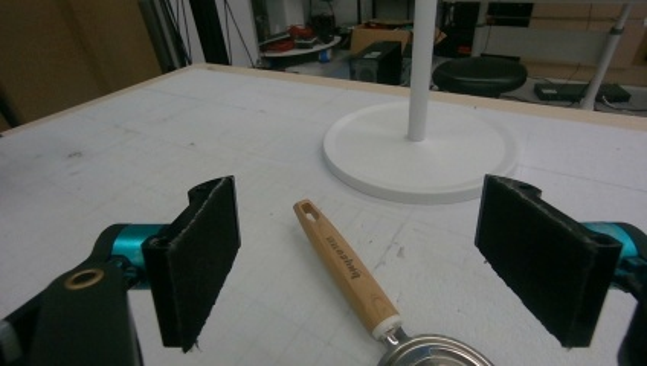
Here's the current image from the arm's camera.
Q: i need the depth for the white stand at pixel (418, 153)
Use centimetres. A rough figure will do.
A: 34 cm
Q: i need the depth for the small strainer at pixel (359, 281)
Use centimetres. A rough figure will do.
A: 20 cm
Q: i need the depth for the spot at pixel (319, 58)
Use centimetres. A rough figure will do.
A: 315 cm
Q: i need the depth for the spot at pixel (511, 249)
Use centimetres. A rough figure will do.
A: 8 cm
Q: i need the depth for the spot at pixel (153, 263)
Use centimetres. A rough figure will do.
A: 6 cm
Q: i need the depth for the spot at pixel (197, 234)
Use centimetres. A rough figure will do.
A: 7 cm
